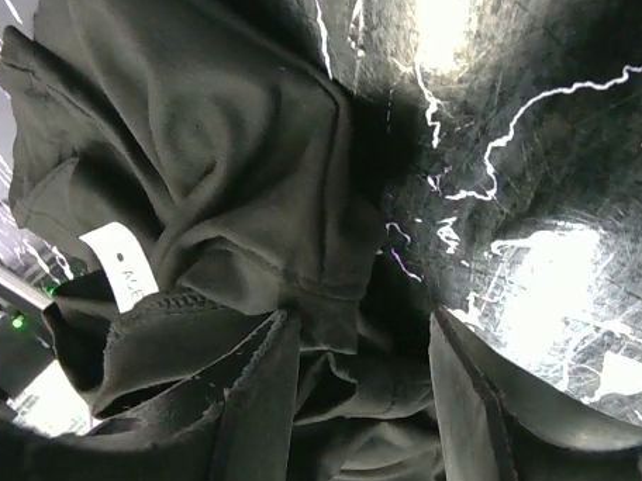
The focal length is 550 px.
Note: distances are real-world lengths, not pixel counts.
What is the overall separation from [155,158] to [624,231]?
4.76 inches

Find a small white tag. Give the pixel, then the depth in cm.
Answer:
[124,273], 15.2 cm

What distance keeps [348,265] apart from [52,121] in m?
0.131

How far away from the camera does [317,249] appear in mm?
138

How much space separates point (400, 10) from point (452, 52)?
1.3cm

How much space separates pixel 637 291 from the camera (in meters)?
0.122

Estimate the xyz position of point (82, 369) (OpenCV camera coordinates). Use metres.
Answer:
(-0.086, 0.046, 0.205)

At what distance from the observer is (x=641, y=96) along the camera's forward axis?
9.3 cm

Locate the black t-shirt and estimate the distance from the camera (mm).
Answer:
(193, 144), 139 mm

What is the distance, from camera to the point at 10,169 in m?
0.302

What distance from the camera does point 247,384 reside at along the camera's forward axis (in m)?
0.094

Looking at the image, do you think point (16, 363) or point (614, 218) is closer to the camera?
point (614, 218)

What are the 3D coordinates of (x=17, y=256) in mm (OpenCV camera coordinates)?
(-227, 12, 432)

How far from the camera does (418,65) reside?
0.115 meters

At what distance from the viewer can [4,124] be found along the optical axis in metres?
0.265

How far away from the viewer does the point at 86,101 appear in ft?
0.622

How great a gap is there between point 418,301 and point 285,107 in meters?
0.078

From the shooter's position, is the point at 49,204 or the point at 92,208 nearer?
the point at 92,208

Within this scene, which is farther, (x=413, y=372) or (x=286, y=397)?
(x=413, y=372)
